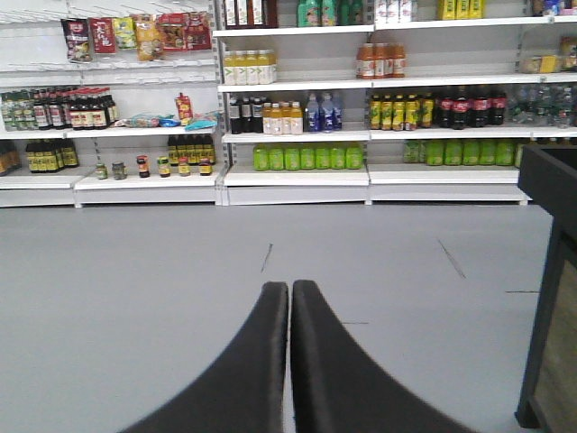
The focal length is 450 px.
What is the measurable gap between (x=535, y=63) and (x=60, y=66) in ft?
9.342

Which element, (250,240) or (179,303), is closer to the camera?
(179,303)

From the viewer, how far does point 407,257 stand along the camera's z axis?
80.99 inches

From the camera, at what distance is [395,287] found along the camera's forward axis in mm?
1830

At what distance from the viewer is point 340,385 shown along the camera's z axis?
71 millimetres

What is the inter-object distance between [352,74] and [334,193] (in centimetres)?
76.2

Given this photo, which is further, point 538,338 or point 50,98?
point 50,98

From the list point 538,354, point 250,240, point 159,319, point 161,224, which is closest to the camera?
point 538,354

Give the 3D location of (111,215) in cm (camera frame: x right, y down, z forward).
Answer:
(-104.8, 7.1, 267.9)

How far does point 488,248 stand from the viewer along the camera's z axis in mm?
2112

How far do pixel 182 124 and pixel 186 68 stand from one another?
0.401m

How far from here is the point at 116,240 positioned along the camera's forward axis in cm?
234.7

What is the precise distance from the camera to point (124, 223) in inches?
100.63

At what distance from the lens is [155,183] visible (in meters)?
2.757

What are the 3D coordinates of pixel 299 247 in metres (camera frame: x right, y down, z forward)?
(0.063, 0.219, 2.192)

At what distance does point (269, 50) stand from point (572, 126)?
176.8 centimetres

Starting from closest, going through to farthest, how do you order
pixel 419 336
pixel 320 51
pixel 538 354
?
pixel 538 354, pixel 419 336, pixel 320 51

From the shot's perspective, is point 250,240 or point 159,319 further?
point 250,240

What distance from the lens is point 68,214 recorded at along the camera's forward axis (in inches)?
107.16

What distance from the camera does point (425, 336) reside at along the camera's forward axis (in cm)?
154.1

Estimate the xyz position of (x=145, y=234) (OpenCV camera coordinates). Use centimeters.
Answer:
(-75.8, 17.1, 240.3)

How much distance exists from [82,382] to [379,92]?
2.176 meters

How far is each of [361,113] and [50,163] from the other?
2060 mm
